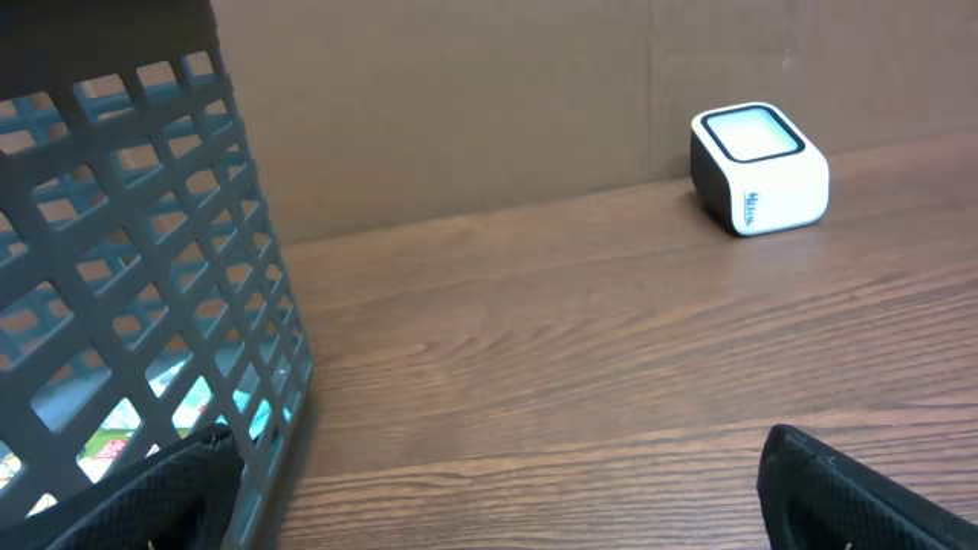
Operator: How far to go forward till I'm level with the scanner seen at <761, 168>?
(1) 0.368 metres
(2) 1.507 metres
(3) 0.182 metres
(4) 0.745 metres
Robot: 1
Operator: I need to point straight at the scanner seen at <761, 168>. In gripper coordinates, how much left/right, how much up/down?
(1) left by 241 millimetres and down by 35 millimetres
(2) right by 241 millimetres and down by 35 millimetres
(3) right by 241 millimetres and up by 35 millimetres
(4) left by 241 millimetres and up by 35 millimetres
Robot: 2
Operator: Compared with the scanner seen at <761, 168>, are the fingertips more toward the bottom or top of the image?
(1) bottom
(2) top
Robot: 1
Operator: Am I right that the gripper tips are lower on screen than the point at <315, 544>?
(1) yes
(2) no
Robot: 2
